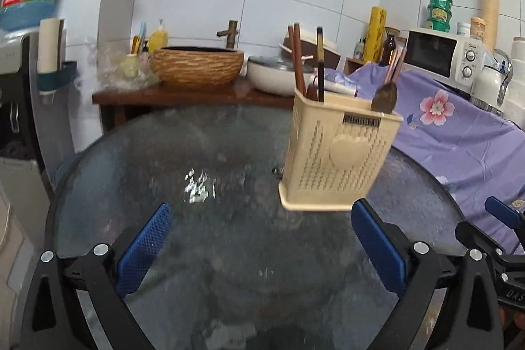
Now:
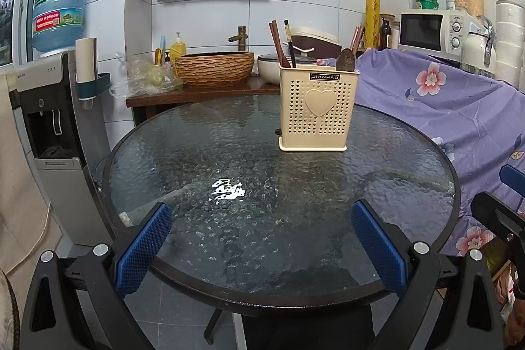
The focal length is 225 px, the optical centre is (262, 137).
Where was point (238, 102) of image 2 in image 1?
[221, 115]
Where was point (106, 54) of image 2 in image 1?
[75, 38]
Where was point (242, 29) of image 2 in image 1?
[234, 23]
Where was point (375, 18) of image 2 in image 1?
[379, 30]
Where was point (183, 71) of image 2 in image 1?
[161, 67]
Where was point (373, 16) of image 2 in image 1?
[377, 28]
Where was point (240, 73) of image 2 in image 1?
[226, 75]
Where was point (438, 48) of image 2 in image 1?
[447, 74]
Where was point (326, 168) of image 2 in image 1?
[342, 239]
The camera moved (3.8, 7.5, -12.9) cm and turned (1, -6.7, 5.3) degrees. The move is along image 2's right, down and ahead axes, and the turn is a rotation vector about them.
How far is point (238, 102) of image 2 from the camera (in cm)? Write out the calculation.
In image 1: (221, 115)
Lens distortion: small
Corrected for the turn = (221, 115) rotated by (-1, 6.7, -5.3) degrees = (246, 122)
Disparity in y = 122 - 102 = 20 px
Pixels from centre = 122 - 137 = -15 px
Depth = (focal length × move down - pixels from centre × move ahead) / disparity = (225 × 7.5 - (-15) × (-12.9)) / 20 = (1687.5 - 193.5) / 20 = 1494 / 20 = 74.7 cm
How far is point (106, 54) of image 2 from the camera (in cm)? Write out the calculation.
In image 1: (75, 38)
Lens distortion: too large to triangulate
Depth by eye ≈ 78.4 cm
